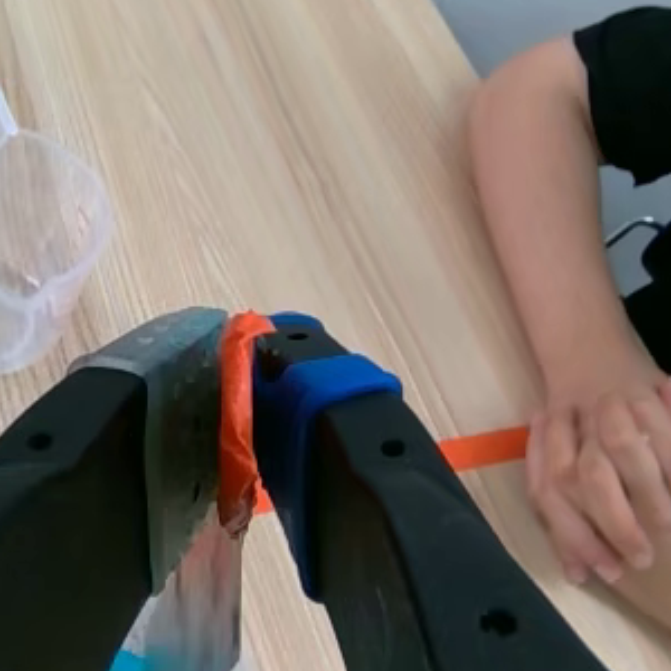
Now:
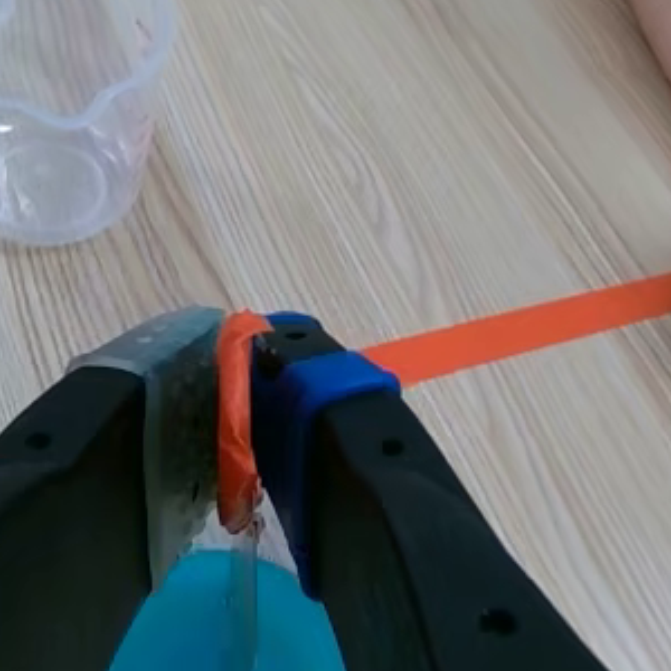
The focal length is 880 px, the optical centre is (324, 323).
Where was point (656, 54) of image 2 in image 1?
[494, 245]
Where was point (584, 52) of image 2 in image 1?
[437, 237]
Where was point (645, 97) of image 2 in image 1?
[481, 280]
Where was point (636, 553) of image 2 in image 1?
hidden
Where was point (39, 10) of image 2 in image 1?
out of view
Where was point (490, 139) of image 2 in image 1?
[351, 308]
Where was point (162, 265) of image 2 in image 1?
hidden
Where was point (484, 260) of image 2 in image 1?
hidden
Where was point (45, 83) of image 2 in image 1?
out of view
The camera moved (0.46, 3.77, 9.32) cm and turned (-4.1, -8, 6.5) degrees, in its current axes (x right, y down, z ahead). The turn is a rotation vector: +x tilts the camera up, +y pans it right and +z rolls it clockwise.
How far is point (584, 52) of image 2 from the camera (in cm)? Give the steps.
In image 1: (437, 237)
Lens distortion: small
With the camera's turn undone = (437, 237) rotated by (4.1, 8, -6.5) degrees = (552, 150)
Disparity in y = 150 - 52 = 98 px
Pixels from centre = 150 - 323 = -173 px
Depth = (focal length × move down - pixels from centre × move ahead) / disparity = (880 × 3.77 - (-173) × 9.32) / 98 = (3317.6 - (-1612.36)) / 98 = 4929.96 / 98 = 50.3 cm
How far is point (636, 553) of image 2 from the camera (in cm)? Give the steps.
In image 1: hidden, so can't triangulate
Depth ≈ 32.5 cm
